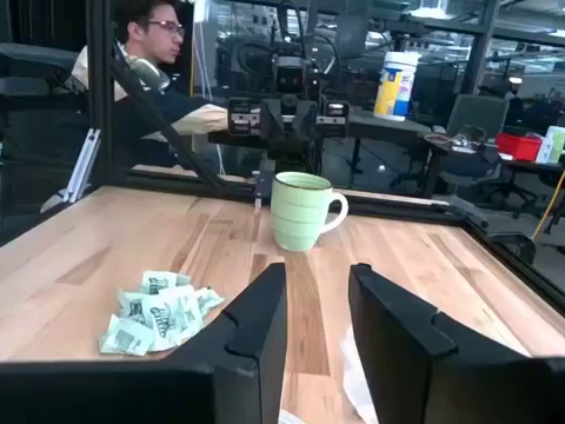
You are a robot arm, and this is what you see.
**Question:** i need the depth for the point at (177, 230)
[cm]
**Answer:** Somewhere near 59.5 centimetres.

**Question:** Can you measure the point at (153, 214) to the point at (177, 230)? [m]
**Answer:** 0.078 metres

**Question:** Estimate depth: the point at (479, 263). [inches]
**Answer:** Roughly 24.3 inches.

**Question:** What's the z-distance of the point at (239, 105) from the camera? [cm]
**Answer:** 57.2 centimetres from the camera.

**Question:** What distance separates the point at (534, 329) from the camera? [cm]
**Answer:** Its depth is about 44.9 centimetres.

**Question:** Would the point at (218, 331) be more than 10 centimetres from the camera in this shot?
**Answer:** no

